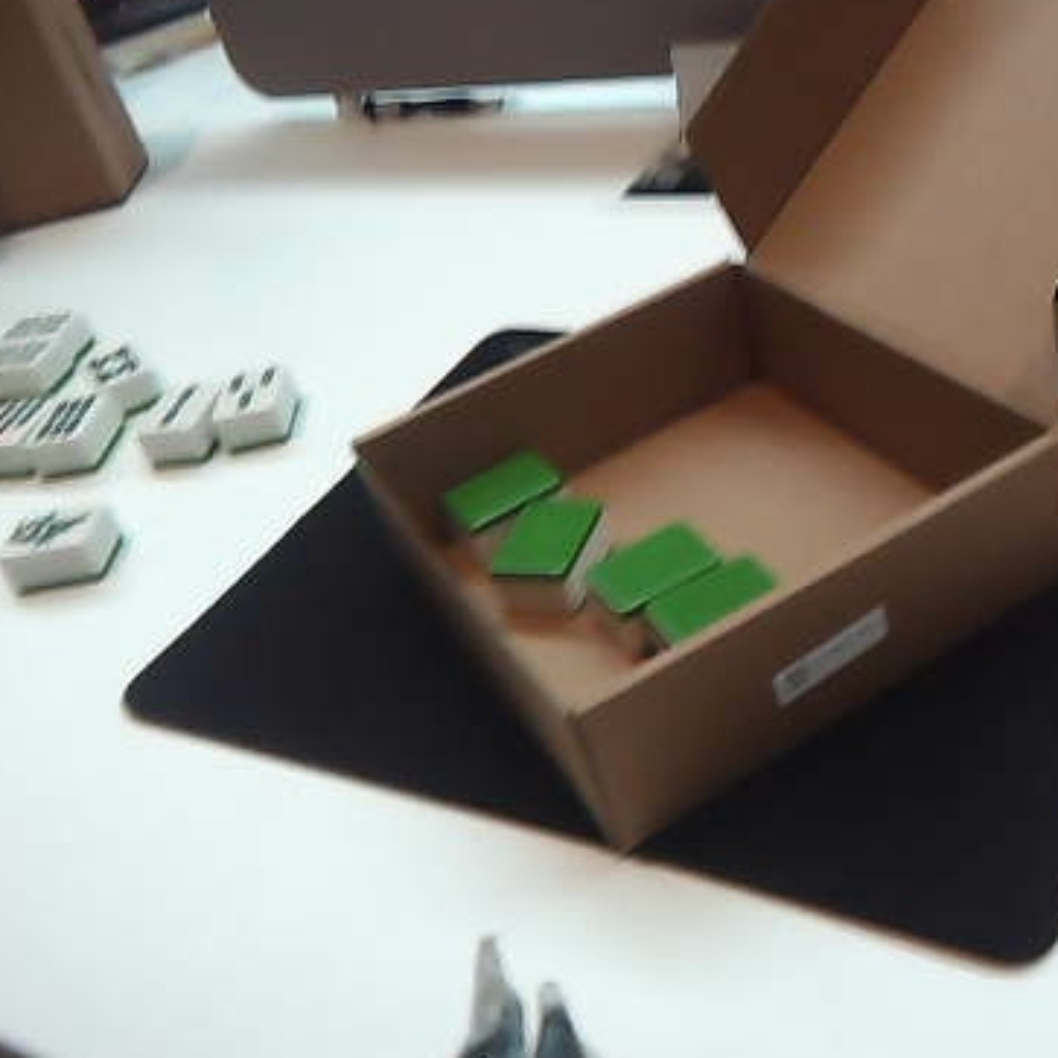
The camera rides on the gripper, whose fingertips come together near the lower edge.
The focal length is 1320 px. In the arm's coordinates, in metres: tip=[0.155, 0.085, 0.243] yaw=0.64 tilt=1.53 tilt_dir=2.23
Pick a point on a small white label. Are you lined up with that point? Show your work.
Small white label: at (861, 633)
Going straight down, the gripper lands: below the image
Error right in the image ≈ 0.029 m
Error up in the image ≈ 0.262 m
Image right, in the arm's axes = (cos(yaw), sin(yaw)) = (cos(0.64), sin(0.64)) = (0.802, 0.597)
Image up, in the arm's axes = (-sin(yaw), cos(yaw)) = (-0.597, 0.802)
Move = error right * image right + error up * image up = 0.029 * (0.802, 0.597) + 0.262 * (-0.597, 0.802) = (-0.133, 0.227) m
Target = tip + move = (0.155, 0.085) + (-0.133, 0.227) = (0.022, 0.312) m
Length of the move = sqrt((-0.133)^2 + 0.227^2) = 0.263 m
Lined up (within 0.02 m)? 0.263 >= 0.02, so no
